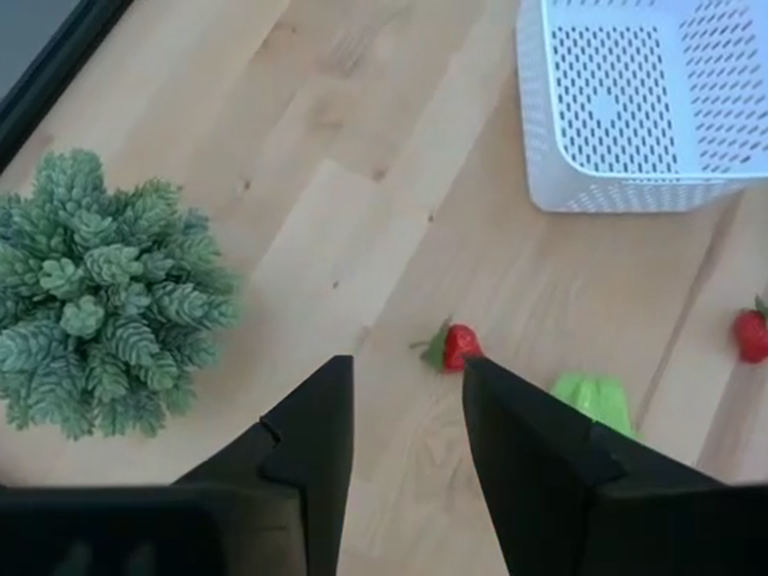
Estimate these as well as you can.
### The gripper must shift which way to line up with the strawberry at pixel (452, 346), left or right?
right

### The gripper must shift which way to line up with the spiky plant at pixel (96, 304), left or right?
left

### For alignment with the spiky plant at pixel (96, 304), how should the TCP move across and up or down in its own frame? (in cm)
13.2 cm to the left / 2.9 cm down

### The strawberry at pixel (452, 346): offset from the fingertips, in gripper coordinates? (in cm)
4.5 cm to the right / 9.2 cm down / 20.8 cm forward

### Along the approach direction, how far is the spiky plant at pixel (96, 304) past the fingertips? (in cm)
12.1 cm

